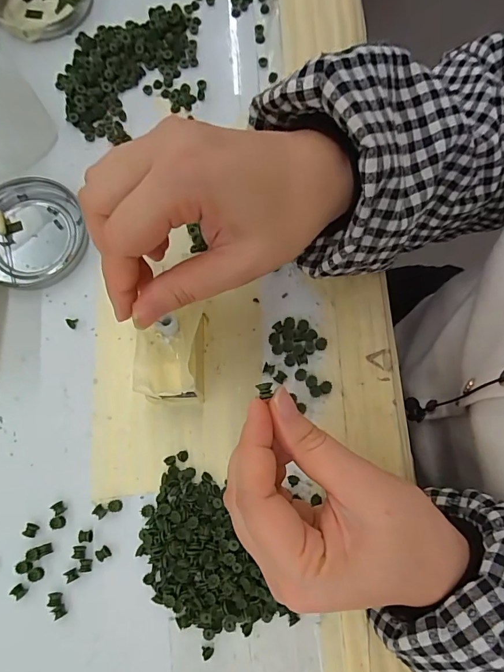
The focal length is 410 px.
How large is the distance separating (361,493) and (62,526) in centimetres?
18.4

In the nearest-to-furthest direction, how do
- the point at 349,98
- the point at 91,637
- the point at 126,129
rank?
the point at 349,98 < the point at 91,637 < the point at 126,129

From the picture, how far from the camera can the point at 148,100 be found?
13.31 inches

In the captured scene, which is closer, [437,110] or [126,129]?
[437,110]

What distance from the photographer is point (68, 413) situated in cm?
26.0

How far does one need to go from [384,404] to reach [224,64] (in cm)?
28.4

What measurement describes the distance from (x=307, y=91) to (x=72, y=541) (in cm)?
26.8

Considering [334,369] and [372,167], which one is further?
[334,369]

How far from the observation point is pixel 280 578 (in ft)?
0.476

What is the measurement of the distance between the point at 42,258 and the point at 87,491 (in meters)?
0.163

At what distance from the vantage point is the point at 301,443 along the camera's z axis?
0.168 m

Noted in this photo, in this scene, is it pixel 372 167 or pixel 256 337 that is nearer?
pixel 372 167

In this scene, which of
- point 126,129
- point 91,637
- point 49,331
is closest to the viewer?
point 91,637

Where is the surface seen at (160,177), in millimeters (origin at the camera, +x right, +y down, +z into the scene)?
(-36, -60, 174)

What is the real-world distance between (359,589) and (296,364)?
144 mm

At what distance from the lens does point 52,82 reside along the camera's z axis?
0.342 m

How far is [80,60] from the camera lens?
34.7 centimetres

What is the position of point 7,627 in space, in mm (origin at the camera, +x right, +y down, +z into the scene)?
(-144, 172, 215)

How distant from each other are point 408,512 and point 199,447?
0.133 m

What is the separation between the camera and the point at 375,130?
193 millimetres

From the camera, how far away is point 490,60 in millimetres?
287

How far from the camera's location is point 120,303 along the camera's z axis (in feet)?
0.678

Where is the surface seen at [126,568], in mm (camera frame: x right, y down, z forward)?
(-75, 140, 224)
